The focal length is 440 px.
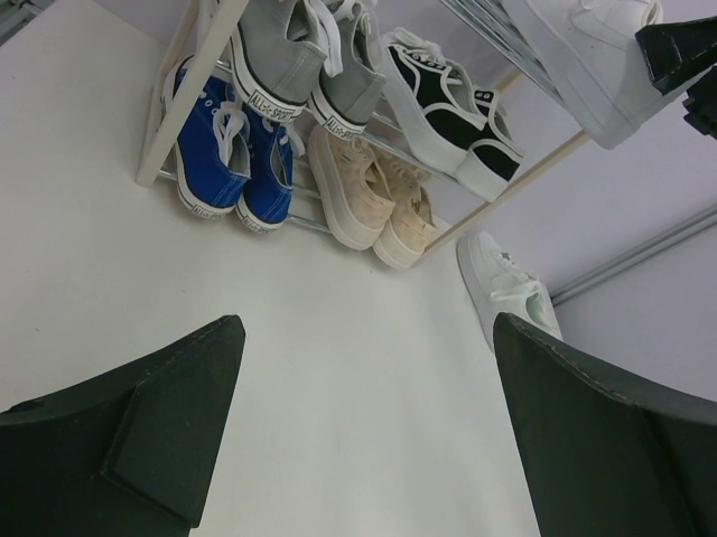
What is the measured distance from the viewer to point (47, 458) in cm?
6.0

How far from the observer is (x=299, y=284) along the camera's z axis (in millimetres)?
583

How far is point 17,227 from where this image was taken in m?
0.398

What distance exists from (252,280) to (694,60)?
0.485 meters

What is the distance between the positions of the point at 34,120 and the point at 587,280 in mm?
1103

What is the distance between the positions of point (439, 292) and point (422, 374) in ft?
0.613

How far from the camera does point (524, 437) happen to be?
4.71 inches

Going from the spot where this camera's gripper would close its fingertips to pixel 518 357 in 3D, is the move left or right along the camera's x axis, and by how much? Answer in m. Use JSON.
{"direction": "right", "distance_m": 0.043}

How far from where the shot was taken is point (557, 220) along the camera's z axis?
94.2 cm

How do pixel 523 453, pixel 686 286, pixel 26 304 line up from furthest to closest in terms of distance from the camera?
1. pixel 686 286
2. pixel 26 304
3. pixel 523 453

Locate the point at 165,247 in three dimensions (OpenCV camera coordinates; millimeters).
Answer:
(-221, -24, 483)

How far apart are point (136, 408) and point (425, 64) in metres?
0.570

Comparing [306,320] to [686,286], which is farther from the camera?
[686,286]

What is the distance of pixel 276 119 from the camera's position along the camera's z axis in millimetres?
390

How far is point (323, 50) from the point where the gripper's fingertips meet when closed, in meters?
0.315

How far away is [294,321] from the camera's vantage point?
1.786ft

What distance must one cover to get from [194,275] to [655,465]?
484 millimetres

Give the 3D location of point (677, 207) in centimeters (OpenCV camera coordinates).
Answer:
(65.4, -12.9, 90.4)

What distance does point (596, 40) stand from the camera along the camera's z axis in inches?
17.55

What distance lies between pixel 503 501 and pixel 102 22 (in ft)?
2.867

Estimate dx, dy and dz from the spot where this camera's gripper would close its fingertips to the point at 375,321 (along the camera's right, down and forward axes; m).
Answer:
(0.016, 0.057, 0.489)

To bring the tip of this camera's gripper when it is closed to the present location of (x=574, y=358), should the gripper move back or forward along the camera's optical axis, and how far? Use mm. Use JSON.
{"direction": "back", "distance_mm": 49}

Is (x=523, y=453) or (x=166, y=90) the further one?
(x=166, y=90)

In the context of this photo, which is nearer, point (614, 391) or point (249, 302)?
point (614, 391)

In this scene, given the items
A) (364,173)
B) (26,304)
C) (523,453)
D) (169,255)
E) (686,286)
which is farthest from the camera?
(686,286)

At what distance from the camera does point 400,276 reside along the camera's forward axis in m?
0.733

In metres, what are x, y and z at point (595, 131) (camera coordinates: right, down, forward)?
(0.243, -0.145, 0.456)
